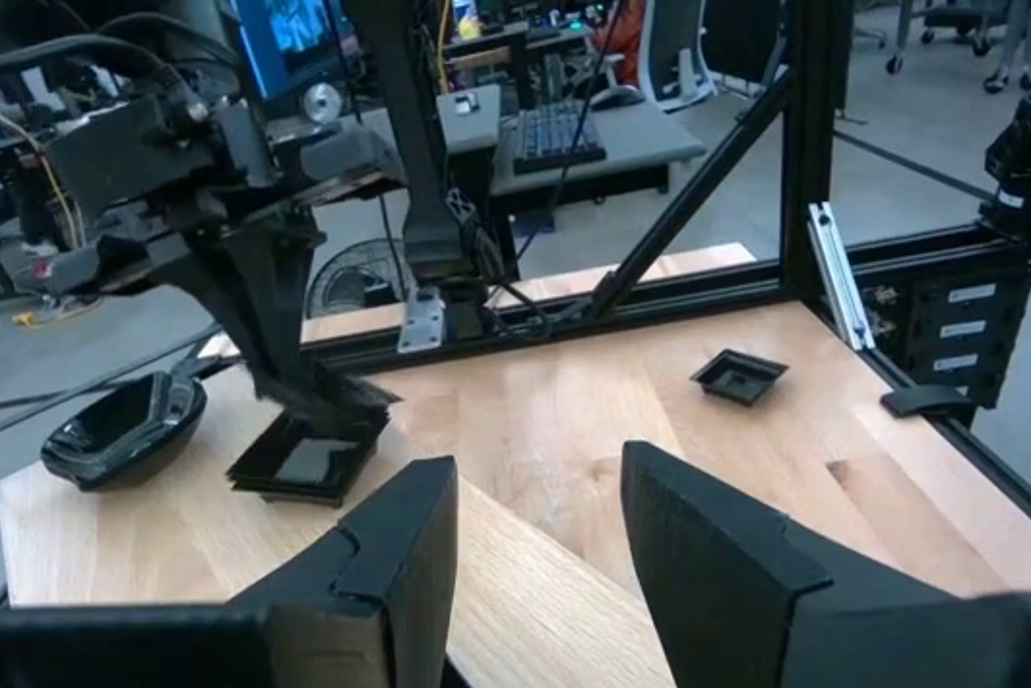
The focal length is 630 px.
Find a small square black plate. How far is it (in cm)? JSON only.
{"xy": [737, 376], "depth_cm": 56.0}
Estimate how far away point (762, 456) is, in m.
0.478
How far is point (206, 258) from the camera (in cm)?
30.2
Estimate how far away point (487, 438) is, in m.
0.566
